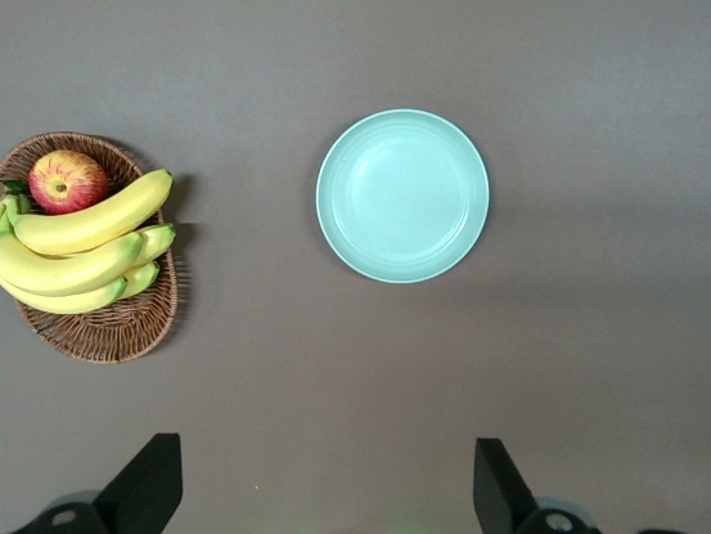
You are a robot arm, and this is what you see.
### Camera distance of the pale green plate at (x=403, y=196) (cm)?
Around 59.4 cm

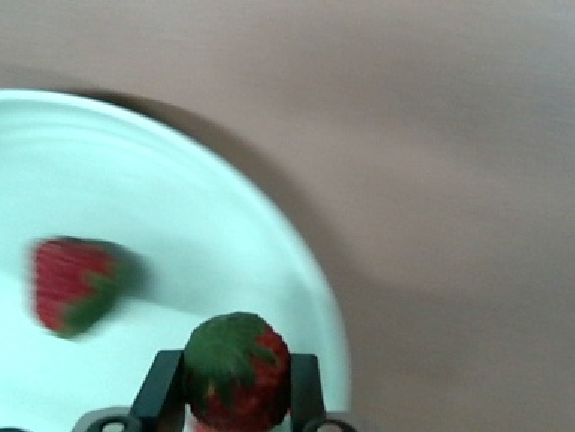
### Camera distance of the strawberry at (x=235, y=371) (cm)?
Around 14.2 cm

